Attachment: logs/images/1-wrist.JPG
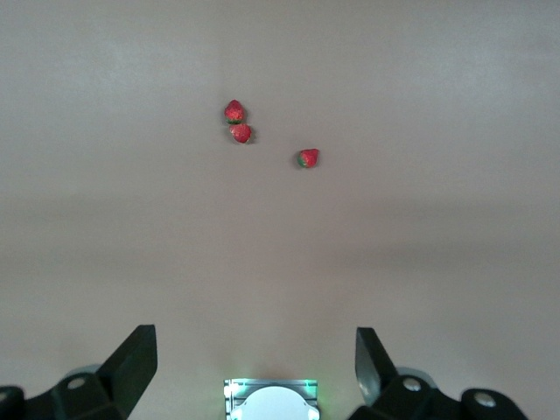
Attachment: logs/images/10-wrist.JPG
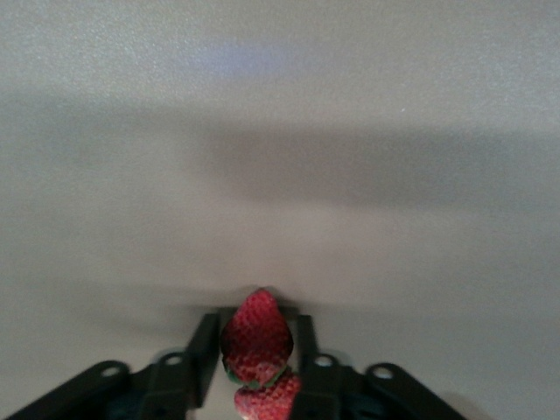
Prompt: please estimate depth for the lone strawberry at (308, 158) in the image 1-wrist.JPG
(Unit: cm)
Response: Seen from the camera, the lone strawberry at (308, 158) in the image 1-wrist.JPG lies at a depth of 56 centimetres.

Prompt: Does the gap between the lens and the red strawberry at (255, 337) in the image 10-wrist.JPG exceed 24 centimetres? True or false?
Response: False

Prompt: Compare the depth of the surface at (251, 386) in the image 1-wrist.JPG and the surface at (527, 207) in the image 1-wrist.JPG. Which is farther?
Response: Comparing the surface at (527, 207) in the image 1-wrist.JPG and the surface at (251, 386) in the image 1-wrist.JPG, the more distant object is the surface at (251, 386) in the image 1-wrist.JPG.

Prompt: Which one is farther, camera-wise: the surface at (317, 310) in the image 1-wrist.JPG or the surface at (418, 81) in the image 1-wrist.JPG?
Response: Depth comparison of the surface at (317, 310) in the image 1-wrist.JPG and the surface at (418, 81) in the image 1-wrist.JPG: the farther is the surface at (317, 310) in the image 1-wrist.JPG.

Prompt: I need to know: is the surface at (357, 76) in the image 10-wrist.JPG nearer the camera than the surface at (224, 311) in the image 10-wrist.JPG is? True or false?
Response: True

